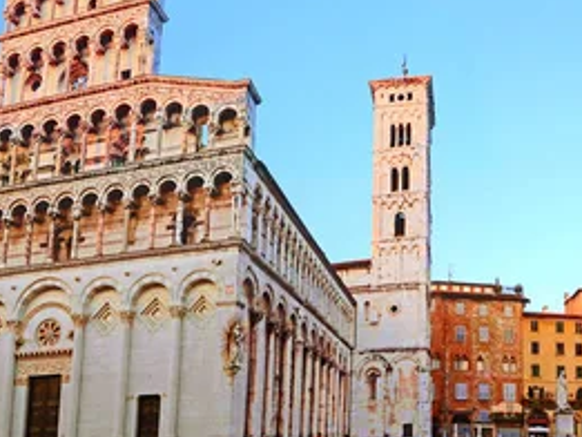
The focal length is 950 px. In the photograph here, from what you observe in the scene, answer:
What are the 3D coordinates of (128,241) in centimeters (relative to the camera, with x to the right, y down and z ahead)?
(-612, 88, 3779)

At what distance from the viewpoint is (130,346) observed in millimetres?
36105

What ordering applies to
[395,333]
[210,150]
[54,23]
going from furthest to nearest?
[395,333] → [54,23] → [210,150]

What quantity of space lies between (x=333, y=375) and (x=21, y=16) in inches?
1080

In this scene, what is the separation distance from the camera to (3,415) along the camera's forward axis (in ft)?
126

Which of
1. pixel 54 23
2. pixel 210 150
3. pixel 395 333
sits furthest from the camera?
pixel 395 333

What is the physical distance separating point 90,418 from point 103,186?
881 cm

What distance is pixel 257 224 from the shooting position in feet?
124

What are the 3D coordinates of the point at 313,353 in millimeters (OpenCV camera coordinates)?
(1228, 7117, 50747)

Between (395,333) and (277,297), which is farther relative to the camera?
(395,333)

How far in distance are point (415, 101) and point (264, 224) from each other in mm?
40789

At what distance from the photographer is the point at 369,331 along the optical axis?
2886 inches

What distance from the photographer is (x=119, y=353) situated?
36.3 m

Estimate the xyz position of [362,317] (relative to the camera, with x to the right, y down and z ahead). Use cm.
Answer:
(555, 769, 7379)

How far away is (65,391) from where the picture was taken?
37178 mm

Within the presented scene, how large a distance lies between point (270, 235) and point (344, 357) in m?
27.1

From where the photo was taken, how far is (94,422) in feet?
119

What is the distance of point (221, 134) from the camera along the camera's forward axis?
38.0 metres

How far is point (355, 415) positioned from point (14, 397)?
3688 centimetres

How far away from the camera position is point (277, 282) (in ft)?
134

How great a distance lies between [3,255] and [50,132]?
541 centimetres

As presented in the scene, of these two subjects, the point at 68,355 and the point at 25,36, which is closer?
the point at 68,355

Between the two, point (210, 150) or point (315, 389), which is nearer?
point (210, 150)
